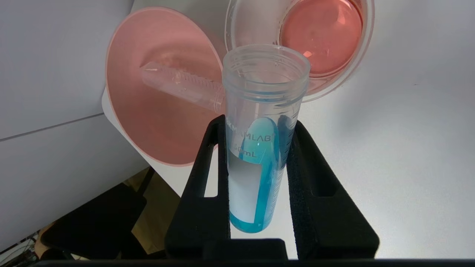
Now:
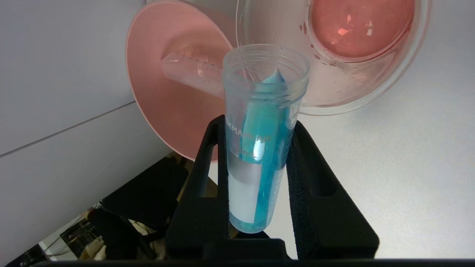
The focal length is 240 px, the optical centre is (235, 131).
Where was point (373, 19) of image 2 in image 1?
[331, 43]
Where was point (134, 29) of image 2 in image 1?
[119, 33]
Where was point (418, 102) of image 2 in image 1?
[368, 113]
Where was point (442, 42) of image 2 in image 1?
[382, 64]
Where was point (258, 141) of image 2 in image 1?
moved
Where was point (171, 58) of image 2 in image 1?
[151, 66]
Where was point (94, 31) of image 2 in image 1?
[72, 35]
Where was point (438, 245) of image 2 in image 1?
[389, 245]
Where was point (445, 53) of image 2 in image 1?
[385, 73]
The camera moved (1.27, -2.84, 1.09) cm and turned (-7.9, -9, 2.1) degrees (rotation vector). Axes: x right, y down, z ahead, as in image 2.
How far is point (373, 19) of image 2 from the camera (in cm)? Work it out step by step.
In image 1: (331, 43)
Lens distortion: small
Corrected for the turn = (331, 43) rotated by (7.9, 9, -2.1) degrees = (382, -11)
Shift in y = -11 - 19 = -30 px
Pixels from centre = -11 - 131 = -142 px
Depth = (focal length * move down - pixels from centre * move ahead) / shift = (240 * (-2.84) - (-142) * 1.09) / (-30) = (-681.6 - (-154.78)) / (-30) = -526.82 / (-30) = 17.6 cm
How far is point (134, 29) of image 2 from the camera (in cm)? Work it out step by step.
In image 1: (119, 33)
Lens distortion: small
Corrected for the turn = (119, 33) rotated by (7.9, 9, -2.1) degrees = (153, 3)
Shift in y = 3 - 29 = -26 px
Pixels from centre = 3 - 131 = -128 px
Depth = (focal length * move down - pixels from centre * move ahead) / shift = (240 * (-2.84) - (-128) * 1.09) / (-26) = (-681.6 - (-139.52)) / (-26) = -542.08 / (-26) = 20.8 cm
